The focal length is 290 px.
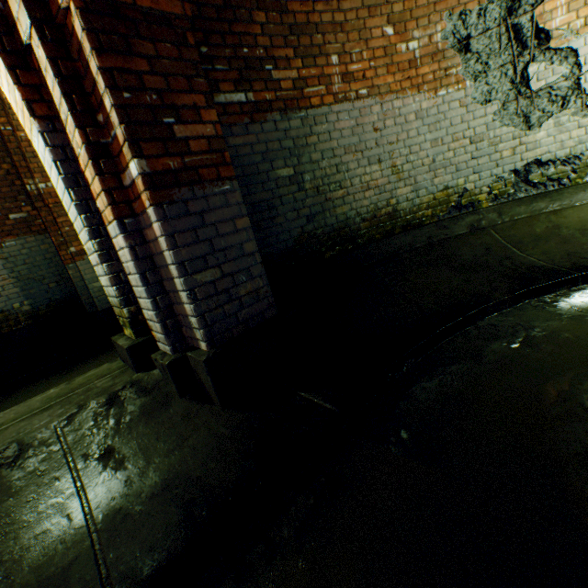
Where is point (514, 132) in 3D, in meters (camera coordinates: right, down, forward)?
(2.77, -2.02, 3.69)

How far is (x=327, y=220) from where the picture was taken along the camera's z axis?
3.54m

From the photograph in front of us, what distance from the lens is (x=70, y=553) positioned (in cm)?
132

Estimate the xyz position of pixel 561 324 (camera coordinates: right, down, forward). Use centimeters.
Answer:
(202, 23, 221)

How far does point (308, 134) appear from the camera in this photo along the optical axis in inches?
129

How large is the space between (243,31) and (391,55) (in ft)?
5.82

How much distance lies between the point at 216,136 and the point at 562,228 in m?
3.99

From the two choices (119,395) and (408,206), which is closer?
(119,395)

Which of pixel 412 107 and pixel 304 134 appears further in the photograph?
pixel 412 107

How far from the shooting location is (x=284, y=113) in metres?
3.12

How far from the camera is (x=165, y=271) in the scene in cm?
207

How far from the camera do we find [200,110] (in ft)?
6.53

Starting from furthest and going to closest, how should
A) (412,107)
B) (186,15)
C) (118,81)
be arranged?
(412,107)
(186,15)
(118,81)

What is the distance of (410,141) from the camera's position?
12.2 ft

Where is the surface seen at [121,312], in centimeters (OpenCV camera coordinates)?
(-141, 15, 241)

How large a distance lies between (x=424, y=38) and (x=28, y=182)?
6.62 m

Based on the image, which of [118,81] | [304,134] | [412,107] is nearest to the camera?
[118,81]

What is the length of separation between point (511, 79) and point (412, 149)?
52.3 inches

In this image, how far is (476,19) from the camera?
338cm

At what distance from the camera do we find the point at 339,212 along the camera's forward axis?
3592 mm

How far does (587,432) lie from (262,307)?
1.96 meters

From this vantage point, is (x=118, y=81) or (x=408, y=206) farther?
(x=408, y=206)

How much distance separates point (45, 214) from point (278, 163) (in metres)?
5.07
